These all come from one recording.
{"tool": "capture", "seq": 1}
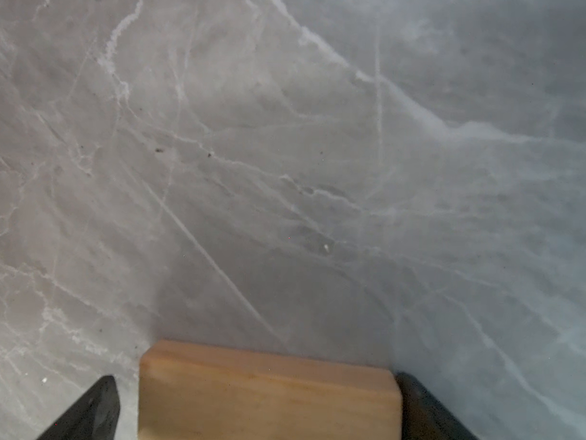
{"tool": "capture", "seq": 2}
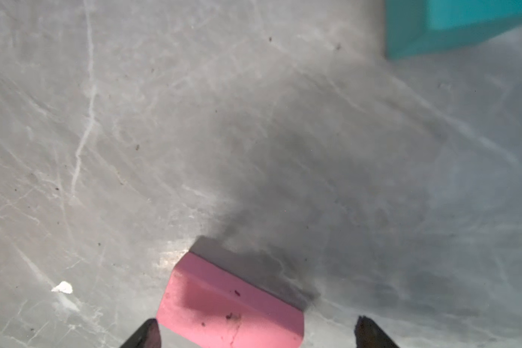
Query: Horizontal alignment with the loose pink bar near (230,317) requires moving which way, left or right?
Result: left
